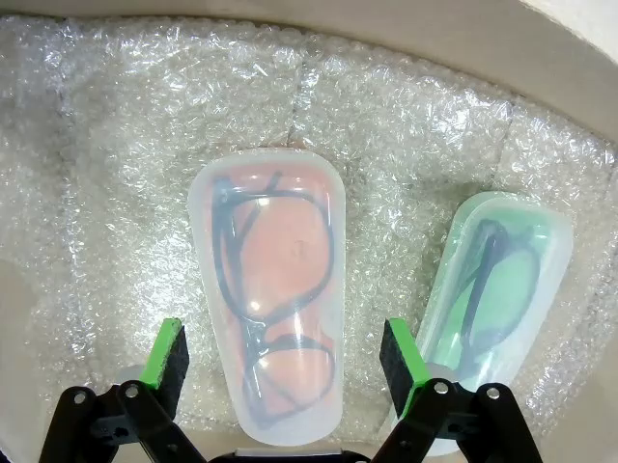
I'd like the distance from the camera to the spot at (530, 303). -> about 15.5 cm
What's the distance between the pink case at (275, 289) and the spot at (490, 282)? -> about 10.1 cm
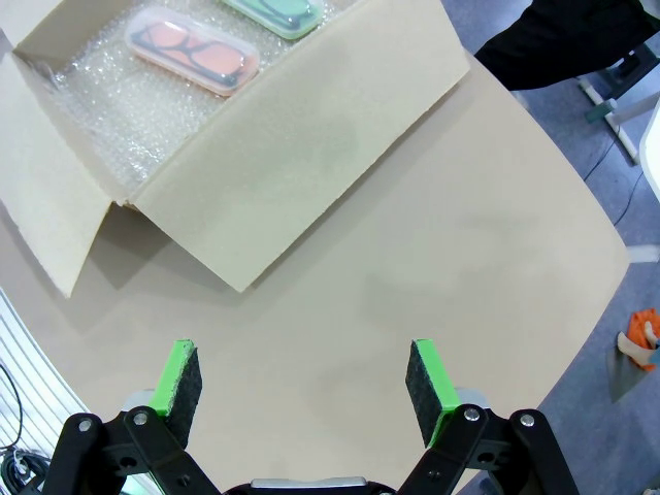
I'd like the distance from the camera to the mint-green case at (273, 15). -> about 33.2 cm
What's the distance between the mint-green case at (273, 15) and the spot at (406, 187)? -> about 23.0 cm
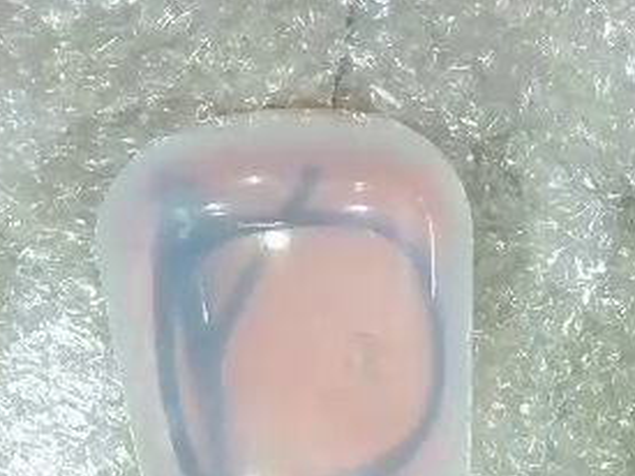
I'd like the distance from the camera to the pinkish-red case at (301, 336). -> about 15.5 cm
What's the distance between the spot at (79, 377) and the pinkish-red case at (301, 336)? -> about 5.2 cm
